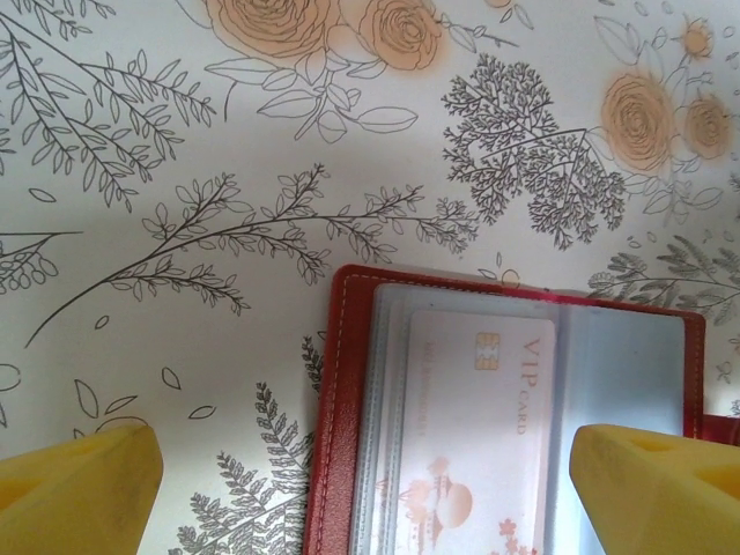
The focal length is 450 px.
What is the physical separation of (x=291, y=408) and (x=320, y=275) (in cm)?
3.9

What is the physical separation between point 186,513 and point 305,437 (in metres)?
0.04

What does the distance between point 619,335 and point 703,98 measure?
11.7 centimetres

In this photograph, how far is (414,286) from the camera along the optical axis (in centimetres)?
13.8

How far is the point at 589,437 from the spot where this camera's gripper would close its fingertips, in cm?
4.3

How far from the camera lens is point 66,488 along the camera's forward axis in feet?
0.20

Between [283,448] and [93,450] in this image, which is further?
[283,448]

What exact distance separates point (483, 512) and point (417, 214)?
95mm

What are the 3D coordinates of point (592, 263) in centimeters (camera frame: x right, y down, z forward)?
(8.3, -0.6, 17.0)

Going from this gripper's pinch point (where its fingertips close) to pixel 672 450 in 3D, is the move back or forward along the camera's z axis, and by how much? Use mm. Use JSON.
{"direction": "back", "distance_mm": 17}

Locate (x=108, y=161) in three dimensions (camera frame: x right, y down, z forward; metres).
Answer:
(-0.068, -0.030, 0.114)

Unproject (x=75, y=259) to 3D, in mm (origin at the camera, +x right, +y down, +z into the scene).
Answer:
(-74, -5, 111)

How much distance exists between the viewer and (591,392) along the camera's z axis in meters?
0.16

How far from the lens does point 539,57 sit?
0.16 m

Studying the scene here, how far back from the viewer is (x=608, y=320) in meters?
0.17

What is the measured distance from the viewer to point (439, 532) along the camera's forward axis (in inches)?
5.21

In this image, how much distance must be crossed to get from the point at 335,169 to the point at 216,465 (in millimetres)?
90

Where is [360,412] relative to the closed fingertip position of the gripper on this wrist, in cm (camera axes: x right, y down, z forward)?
(-0.6, 0.4, 3.5)

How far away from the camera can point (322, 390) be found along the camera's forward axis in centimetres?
12.9

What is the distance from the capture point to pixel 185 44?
0.12 m

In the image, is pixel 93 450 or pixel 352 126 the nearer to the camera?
pixel 93 450

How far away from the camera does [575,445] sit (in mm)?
97

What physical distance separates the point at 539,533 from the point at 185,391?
12.0 cm

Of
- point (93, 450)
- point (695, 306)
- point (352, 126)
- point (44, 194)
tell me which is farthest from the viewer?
point (695, 306)

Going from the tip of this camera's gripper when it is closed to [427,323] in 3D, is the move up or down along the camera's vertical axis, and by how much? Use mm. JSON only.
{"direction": "up", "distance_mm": 21}

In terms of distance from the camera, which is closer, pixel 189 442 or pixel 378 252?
pixel 189 442

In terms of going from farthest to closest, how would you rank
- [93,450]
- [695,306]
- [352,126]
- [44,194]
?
[695,306] > [352,126] > [44,194] > [93,450]
